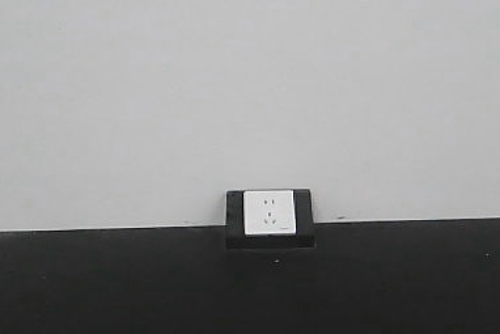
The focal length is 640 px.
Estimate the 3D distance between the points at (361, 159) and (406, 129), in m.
0.089
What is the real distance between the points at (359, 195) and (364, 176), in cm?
3.7
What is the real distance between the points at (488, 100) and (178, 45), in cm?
50.9
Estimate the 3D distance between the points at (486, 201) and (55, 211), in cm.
74.9
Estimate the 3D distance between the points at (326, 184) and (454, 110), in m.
0.245
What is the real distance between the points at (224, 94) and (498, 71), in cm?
44.6
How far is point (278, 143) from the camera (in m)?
1.076
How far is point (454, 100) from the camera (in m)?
1.056
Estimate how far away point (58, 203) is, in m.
1.099
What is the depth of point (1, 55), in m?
0.995
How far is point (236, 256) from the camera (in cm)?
105.3
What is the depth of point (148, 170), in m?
1.070
